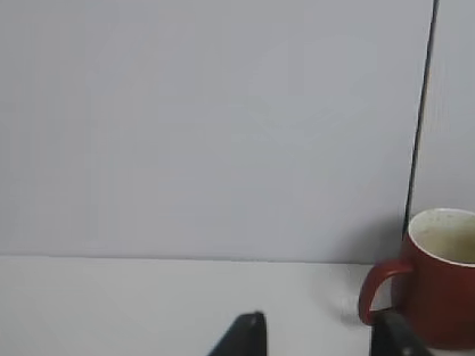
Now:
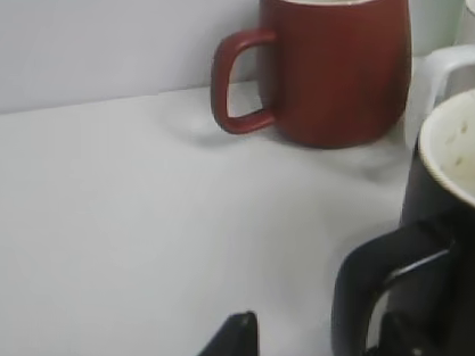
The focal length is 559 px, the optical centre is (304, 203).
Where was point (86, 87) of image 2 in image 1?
[264, 251]
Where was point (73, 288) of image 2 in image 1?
out of view
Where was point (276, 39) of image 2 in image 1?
[412, 271]
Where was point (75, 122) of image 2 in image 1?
[254, 279]
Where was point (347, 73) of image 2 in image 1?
[458, 306]
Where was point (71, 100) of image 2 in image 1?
[251, 257]
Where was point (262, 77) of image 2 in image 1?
[395, 287]
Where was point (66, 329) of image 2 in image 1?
out of view
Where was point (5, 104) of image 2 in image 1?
[208, 253]
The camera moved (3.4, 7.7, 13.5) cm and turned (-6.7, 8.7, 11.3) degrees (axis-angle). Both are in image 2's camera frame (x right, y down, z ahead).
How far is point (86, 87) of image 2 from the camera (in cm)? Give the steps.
In image 1: (264, 251)
Lens distortion: small
Corrected for the turn = (264, 251) rotated by (6.7, -8.7, -11.3) degrees = (182, 202)
Shift in y = 202 - 87 = 115 px
Pixels from centre = 202 - 203 = -1 px
Depth = (focal length * move down - pixels from centre * move ahead) / shift = (559 * 7.7 - (-1) * 13.5) / 115 = (4304.3 - (-13.5)) / 115 = 4317.8 / 115 = 37.5 cm
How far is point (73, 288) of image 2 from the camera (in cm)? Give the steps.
In image 1: out of view, so can't triangulate
Estimated depth: about 24.1 cm
